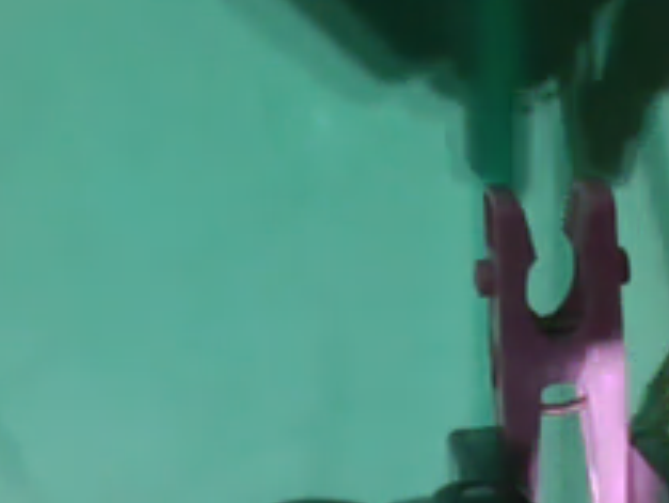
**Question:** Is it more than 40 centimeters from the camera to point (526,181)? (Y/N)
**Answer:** N

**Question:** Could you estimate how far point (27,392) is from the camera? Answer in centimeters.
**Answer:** 32.7 centimeters.

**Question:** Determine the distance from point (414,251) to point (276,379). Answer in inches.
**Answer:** That's roughly 1.7 inches.

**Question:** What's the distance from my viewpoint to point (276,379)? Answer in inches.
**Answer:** 12.9 inches from the camera.

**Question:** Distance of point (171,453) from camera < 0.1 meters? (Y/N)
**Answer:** N

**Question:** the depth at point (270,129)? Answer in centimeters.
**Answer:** Maybe 30.1 centimeters.

